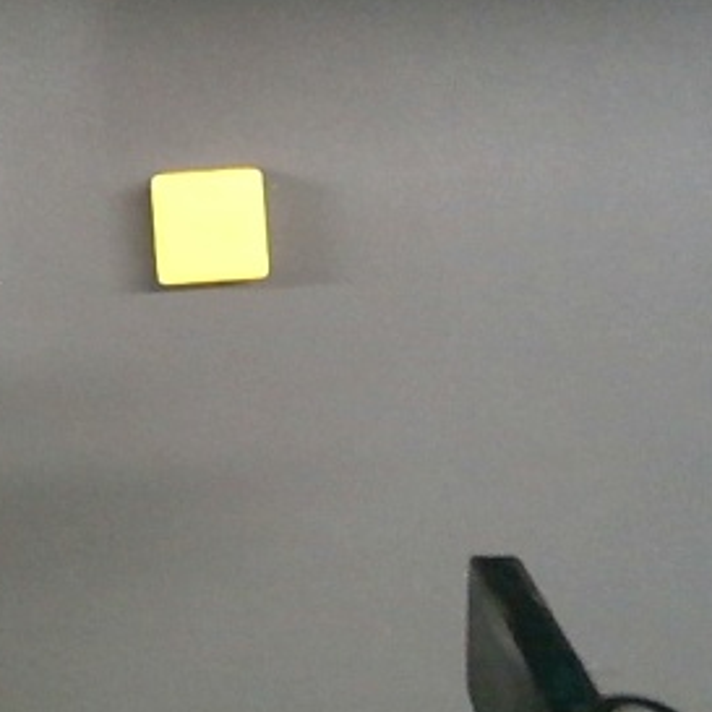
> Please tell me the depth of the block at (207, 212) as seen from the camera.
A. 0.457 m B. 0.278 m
A. 0.457 m
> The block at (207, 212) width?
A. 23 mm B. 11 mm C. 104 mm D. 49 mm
D. 49 mm
